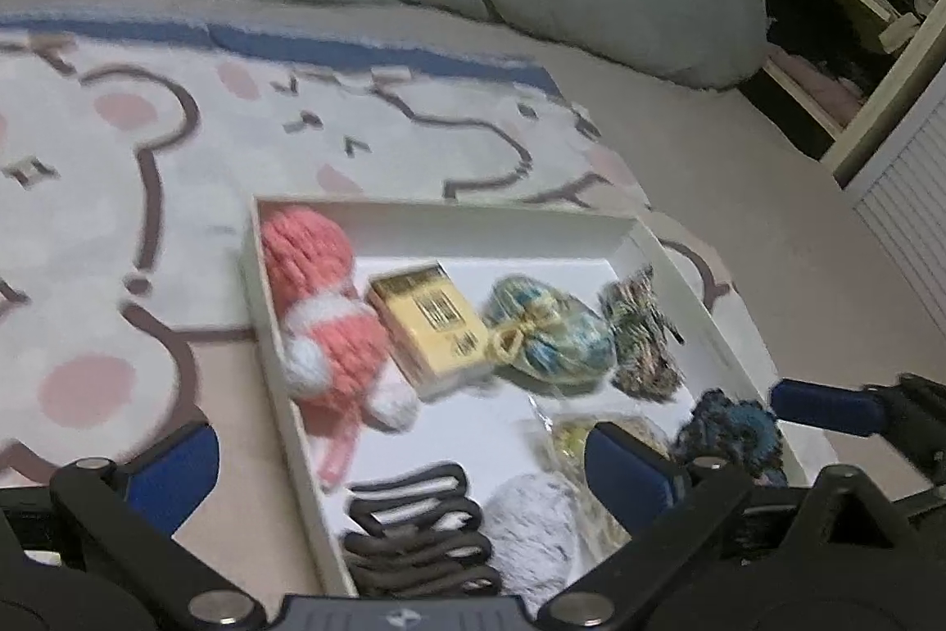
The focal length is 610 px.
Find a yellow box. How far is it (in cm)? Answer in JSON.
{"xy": [428, 324], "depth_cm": 33.9}
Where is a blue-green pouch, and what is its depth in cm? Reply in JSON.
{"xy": [555, 337], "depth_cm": 35.2}
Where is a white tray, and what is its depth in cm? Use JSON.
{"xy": [453, 217], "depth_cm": 39.9}
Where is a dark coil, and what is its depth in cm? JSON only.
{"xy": [420, 533], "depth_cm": 23.8}
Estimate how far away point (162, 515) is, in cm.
11.2
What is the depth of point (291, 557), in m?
0.25
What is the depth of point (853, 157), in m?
0.92
